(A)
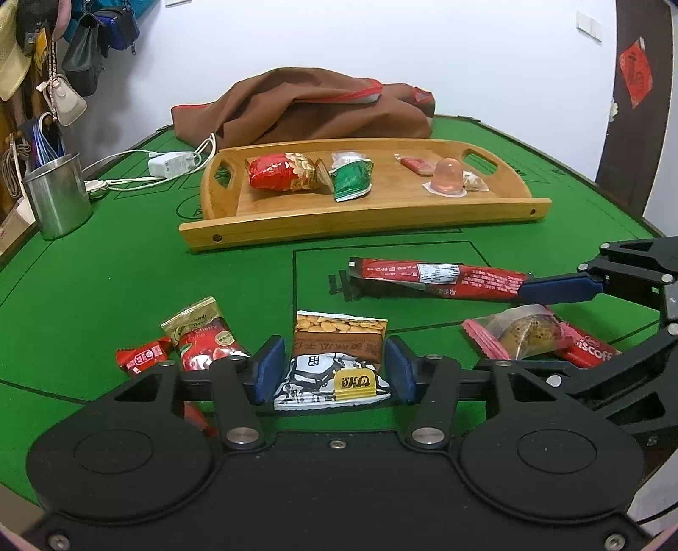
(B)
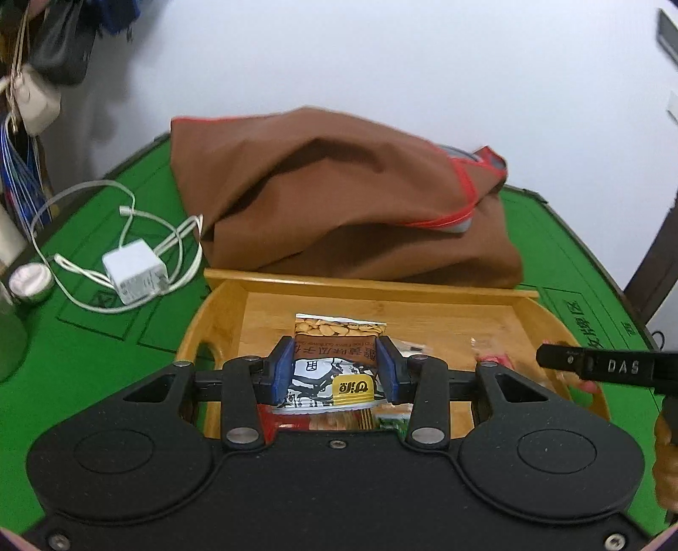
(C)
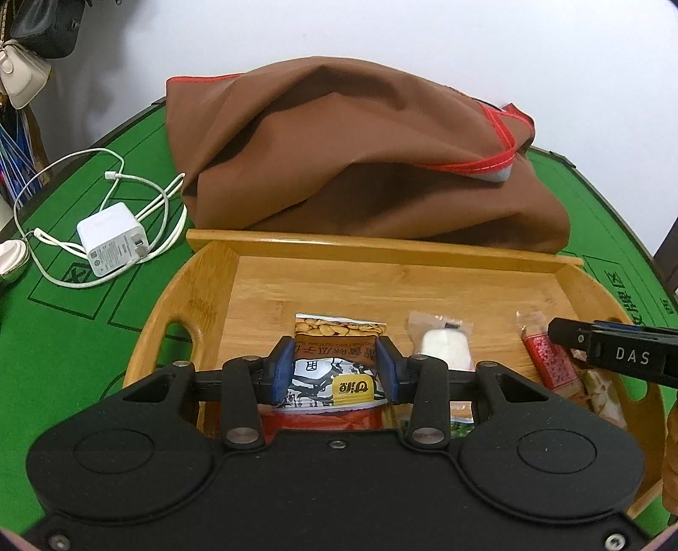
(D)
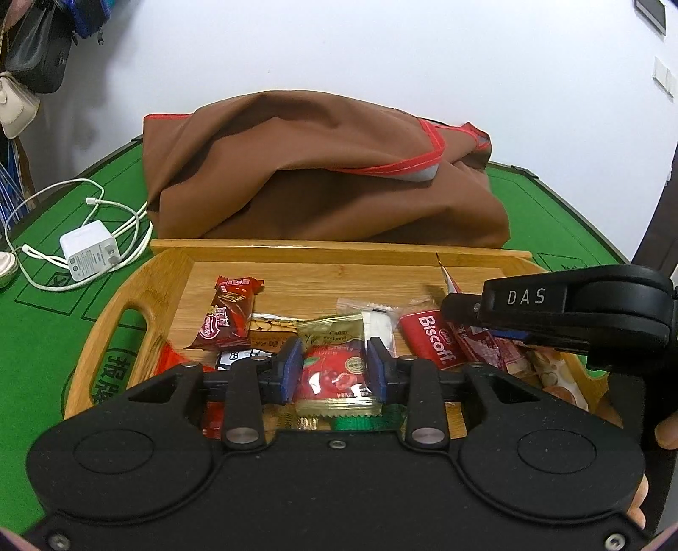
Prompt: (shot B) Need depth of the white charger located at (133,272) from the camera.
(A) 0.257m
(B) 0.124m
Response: (A) 0.257m

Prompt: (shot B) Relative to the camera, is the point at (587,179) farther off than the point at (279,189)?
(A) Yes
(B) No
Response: (A) Yes

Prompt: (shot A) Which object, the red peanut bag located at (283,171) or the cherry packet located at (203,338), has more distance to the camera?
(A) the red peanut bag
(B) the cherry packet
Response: (A) the red peanut bag

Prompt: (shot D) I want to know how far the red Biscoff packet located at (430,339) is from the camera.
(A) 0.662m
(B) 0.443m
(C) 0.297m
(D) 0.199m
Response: (D) 0.199m

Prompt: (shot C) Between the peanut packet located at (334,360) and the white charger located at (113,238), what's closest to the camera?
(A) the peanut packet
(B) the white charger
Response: (A) the peanut packet

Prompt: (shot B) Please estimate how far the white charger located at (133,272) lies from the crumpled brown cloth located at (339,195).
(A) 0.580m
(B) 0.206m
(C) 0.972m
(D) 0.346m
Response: (B) 0.206m

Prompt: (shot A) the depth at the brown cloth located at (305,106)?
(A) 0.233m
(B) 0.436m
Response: (B) 0.436m

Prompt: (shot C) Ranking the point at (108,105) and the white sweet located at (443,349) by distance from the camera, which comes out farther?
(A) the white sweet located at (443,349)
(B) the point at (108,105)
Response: (B) the point at (108,105)

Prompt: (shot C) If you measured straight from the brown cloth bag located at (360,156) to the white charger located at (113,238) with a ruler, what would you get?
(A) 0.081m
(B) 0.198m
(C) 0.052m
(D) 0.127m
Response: (B) 0.198m

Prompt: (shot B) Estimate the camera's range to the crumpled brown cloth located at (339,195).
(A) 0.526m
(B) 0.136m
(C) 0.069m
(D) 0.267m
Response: (D) 0.267m

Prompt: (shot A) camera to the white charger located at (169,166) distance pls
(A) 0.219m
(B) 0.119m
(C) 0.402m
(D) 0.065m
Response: (C) 0.402m

